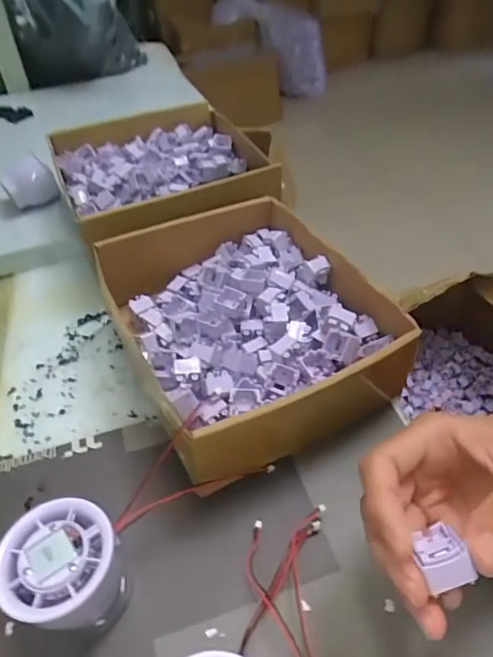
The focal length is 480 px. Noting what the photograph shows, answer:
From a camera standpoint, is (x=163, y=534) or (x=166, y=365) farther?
(x=166, y=365)

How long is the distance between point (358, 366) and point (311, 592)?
5.19 inches

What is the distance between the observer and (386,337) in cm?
34.6

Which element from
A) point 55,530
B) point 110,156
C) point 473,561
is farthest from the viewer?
point 110,156

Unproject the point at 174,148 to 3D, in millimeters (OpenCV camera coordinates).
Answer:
(-83, -207, 549)

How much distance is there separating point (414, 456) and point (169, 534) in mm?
163

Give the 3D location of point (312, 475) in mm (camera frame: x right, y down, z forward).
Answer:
(45, 99, 322)

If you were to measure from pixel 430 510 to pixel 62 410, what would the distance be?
0.893 feet

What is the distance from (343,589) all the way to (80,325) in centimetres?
31.1

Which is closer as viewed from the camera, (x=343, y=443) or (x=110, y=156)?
(x=343, y=443)

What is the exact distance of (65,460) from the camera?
0.34m

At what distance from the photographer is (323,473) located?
0.32 metres

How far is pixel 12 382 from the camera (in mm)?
392

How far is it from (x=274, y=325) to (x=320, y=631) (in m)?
0.20

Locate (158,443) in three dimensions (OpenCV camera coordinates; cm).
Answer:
(-6.4, 8.3, 34.6)

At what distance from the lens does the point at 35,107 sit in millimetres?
807

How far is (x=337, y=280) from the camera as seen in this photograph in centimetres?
39.1

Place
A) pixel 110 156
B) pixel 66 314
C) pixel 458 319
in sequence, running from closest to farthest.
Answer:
1. pixel 66 314
2. pixel 110 156
3. pixel 458 319

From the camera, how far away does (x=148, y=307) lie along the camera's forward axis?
401mm

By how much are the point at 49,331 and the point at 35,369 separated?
4.8 centimetres

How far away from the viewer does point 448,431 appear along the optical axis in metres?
0.23

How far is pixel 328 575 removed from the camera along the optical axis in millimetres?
273

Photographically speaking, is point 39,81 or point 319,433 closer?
point 319,433
